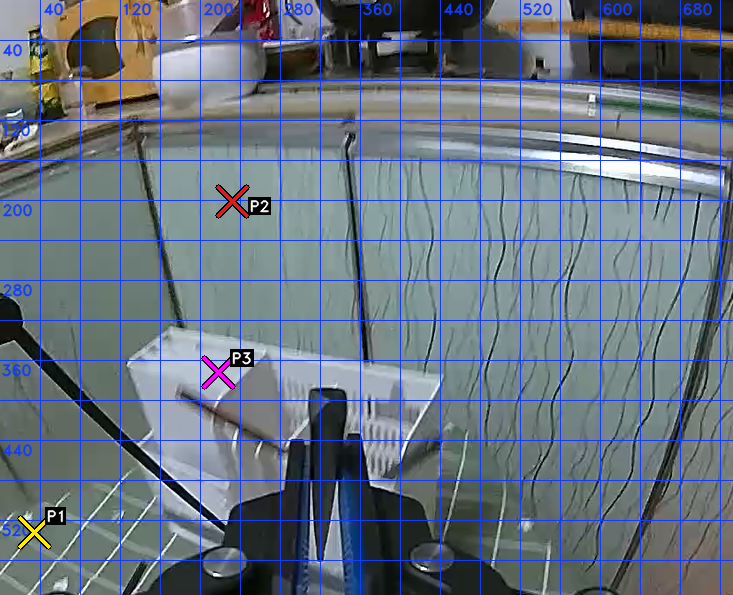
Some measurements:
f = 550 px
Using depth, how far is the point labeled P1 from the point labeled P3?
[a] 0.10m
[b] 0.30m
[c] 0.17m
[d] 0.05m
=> b
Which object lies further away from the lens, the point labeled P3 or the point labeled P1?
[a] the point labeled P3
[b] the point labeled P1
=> b
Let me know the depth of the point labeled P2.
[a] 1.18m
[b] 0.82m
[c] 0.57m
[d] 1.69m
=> b
